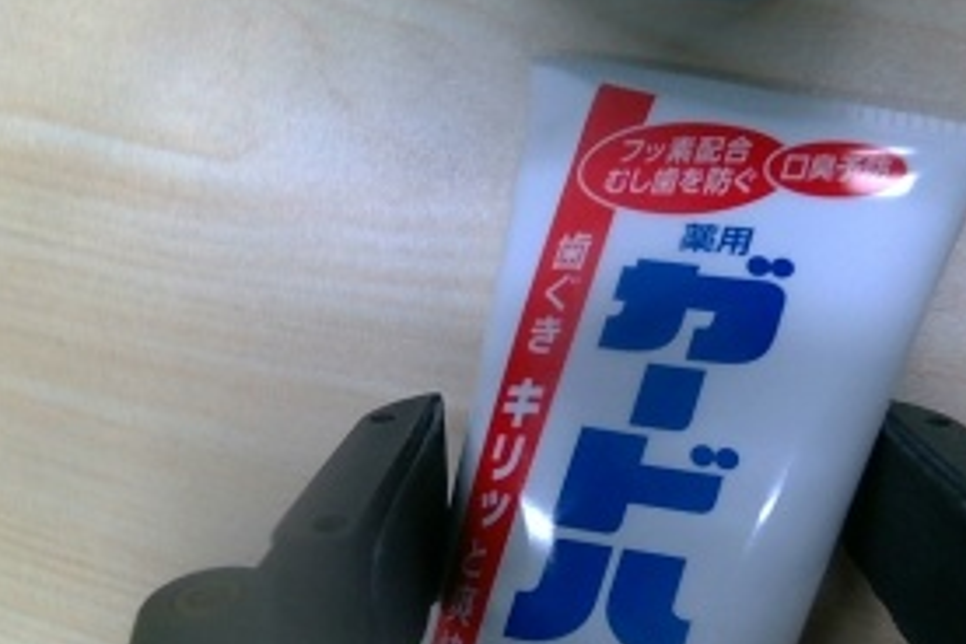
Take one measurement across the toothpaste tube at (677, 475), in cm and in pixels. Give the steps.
True span ≈ 4.0 cm
Opposite edges: (471, 433), (844, 509)
Span in pixels = √((844 − 471)² + (509 − 433)²) = 381 px
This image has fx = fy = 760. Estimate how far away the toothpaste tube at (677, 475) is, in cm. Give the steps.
Distance from the camera = focal length × true span / span in pixels = 760 × 4.0 / 381 = 8.0 cm
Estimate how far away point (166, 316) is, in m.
0.125
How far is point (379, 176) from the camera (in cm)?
11.7
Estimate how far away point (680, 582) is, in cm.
7.6
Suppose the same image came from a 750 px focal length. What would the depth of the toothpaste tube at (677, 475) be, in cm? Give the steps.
Distance from the camera = focal length × true span / span in pixels = 750 × 4.0 / 381 = 7.9 cm
